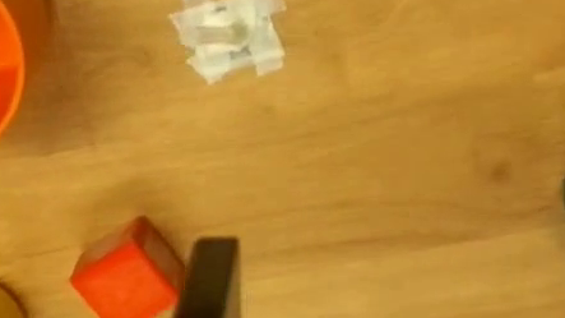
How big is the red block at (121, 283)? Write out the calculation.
True size ≈ 4.4 cm
Opposite edges: (92, 308), (169, 245)
Apparent size = √((169 − 92)² + (308 − 245)²) = 99 px
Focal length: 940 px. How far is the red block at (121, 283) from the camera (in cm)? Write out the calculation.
Depth = focal length × true size ÷ apparent size = 940 × 4.4 ÷ 99 = 41.8 cm
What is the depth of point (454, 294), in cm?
45.6
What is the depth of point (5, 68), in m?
0.408
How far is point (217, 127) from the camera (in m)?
0.424
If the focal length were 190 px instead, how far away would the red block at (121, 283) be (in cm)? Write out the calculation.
Depth = focal length × true size ÷ apparent size = 190 × 4.4 ÷ 99 = 8.4 cm
